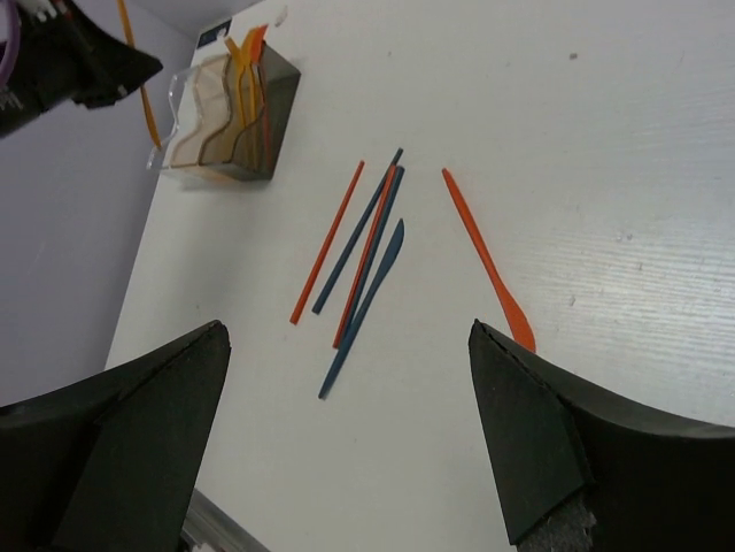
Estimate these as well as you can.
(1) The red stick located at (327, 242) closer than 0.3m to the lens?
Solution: No
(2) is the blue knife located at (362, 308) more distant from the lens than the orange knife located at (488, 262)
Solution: Yes
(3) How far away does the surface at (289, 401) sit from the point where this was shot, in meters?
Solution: 0.466
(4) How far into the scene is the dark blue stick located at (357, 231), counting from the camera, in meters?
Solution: 0.454
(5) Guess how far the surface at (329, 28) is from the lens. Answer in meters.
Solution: 0.573
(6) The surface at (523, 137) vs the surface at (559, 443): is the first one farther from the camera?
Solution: Yes
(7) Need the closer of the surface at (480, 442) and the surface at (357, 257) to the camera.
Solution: surface at (480, 442)
